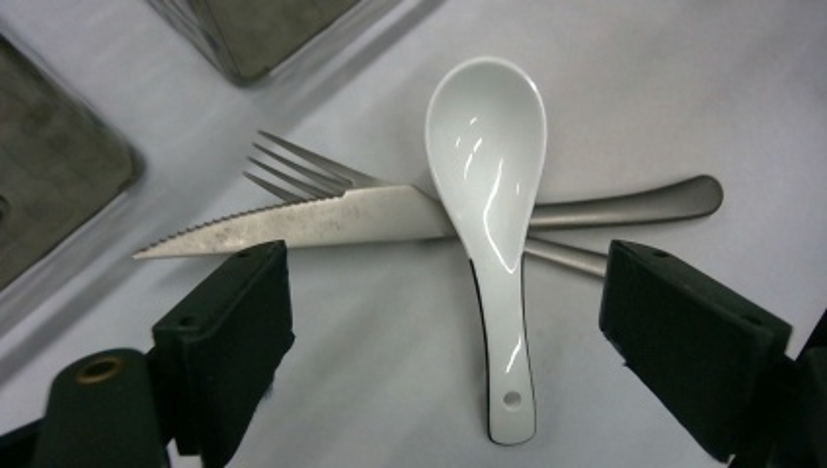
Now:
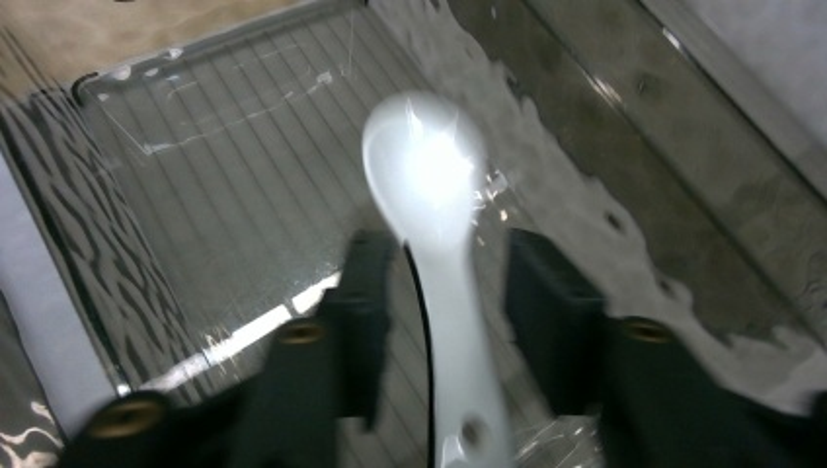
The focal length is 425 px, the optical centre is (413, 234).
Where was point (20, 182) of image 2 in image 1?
out of view
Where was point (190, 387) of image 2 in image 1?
out of view
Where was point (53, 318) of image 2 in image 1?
out of view
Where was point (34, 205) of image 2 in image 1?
out of view
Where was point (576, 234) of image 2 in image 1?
out of view
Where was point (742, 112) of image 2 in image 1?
out of view
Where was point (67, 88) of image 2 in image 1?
out of view
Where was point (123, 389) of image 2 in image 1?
out of view
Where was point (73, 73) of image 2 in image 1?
out of view
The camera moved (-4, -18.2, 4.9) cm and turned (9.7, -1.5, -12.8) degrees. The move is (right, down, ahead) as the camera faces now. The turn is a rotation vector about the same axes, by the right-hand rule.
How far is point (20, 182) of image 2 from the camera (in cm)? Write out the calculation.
Match in image 1: out of view, so can't triangulate
Depth: about 16.8 cm
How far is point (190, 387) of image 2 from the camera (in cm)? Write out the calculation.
Match in image 1: out of view, so can't triangulate
Depth: about 15.3 cm
